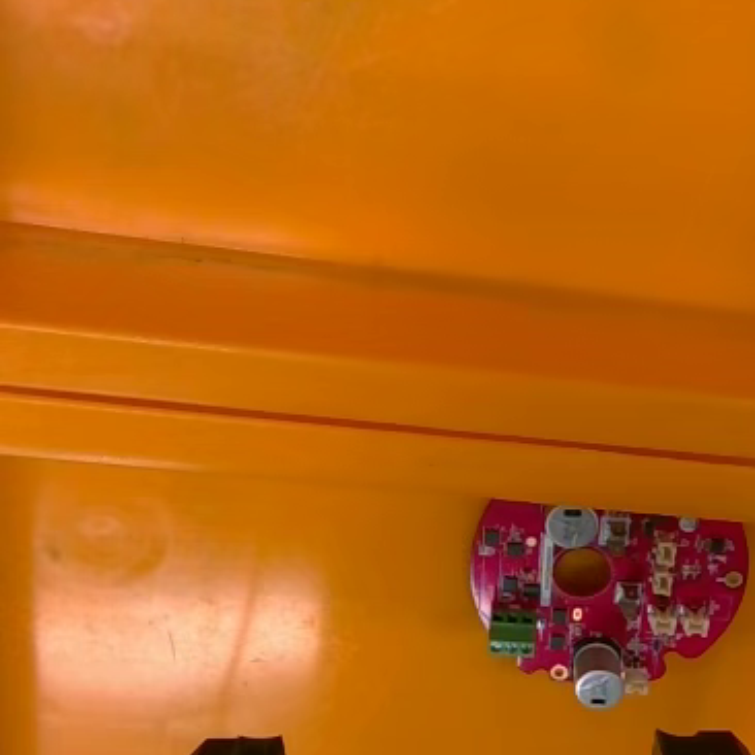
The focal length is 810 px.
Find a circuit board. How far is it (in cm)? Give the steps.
Location: (535, 593)
Endpoints: (473, 587), (738, 610)
Span in the image = √((738 − 473)² + (610 − 587)²) = 266 px
True span ≈ 8.9 cm
Distance = focal length × true span / span in the image = 810 × 8.9 / 266 = 27.1 cm
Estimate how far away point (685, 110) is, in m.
0.23
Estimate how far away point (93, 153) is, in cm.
21.8
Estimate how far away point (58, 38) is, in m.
0.21
